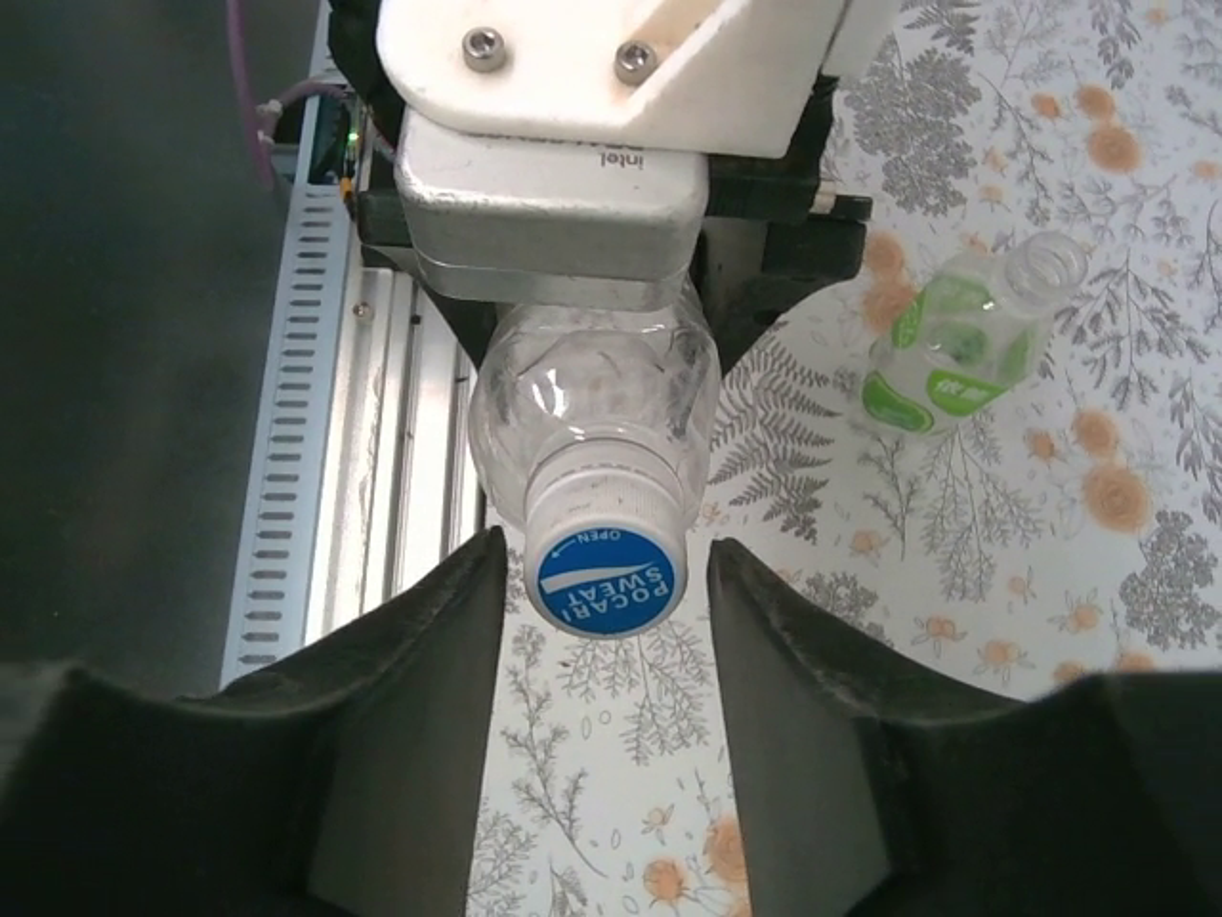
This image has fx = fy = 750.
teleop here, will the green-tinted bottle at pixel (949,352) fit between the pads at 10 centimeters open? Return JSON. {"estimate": true}
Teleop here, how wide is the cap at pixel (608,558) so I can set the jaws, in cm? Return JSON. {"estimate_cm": 2.8}
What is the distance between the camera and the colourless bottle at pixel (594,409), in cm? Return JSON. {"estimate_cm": 14.8}
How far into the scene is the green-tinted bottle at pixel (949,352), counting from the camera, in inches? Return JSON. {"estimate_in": 14.1}
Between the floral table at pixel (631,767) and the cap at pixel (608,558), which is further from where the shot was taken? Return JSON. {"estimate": "floral table"}
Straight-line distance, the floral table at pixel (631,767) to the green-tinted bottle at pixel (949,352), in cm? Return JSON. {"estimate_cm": 26.3}
